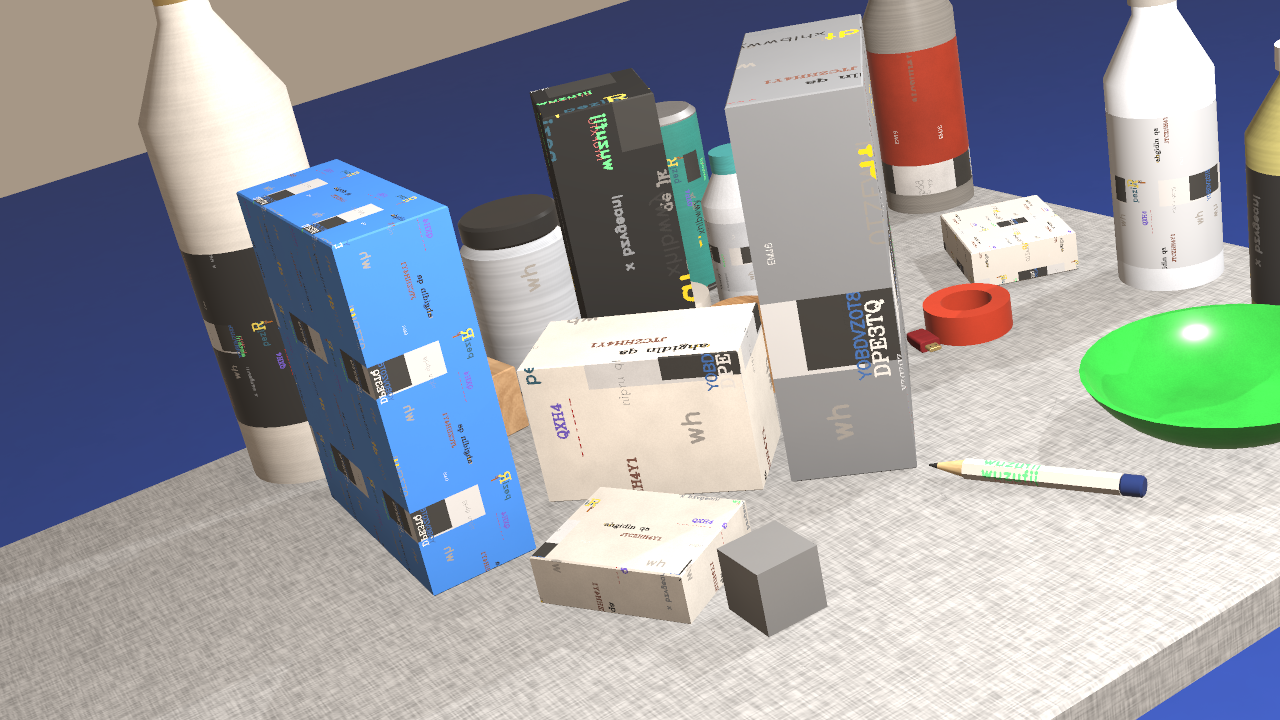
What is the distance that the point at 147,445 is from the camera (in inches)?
112.10

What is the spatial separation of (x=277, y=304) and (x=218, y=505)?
0.159 meters

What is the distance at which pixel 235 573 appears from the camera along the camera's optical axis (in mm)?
869

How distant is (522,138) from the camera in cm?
436.0

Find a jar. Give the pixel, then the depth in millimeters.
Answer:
(516,273), 971 millimeters

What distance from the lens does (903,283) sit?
1.063 meters

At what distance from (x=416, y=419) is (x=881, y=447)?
0.247 metres

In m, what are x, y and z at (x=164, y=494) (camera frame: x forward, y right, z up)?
(0.986, -0.304, -0.086)

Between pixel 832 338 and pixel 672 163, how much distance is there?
31.3 cm

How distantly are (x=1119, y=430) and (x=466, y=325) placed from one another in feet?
1.146

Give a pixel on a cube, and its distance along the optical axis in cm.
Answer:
(772,577), 70.1 cm

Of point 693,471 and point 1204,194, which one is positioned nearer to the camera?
point 693,471

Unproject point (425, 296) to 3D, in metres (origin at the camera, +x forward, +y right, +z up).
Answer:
(0.756, -0.105, 0.031)

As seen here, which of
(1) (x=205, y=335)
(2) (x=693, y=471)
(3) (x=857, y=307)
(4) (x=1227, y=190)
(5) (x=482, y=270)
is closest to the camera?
(3) (x=857, y=307)

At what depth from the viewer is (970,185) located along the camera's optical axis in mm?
1188

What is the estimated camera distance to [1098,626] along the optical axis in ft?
2.193

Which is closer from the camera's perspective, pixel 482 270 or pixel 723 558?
pixel 723 558

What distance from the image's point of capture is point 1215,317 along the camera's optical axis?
85.9cm

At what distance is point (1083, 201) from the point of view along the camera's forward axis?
3042 millimetres
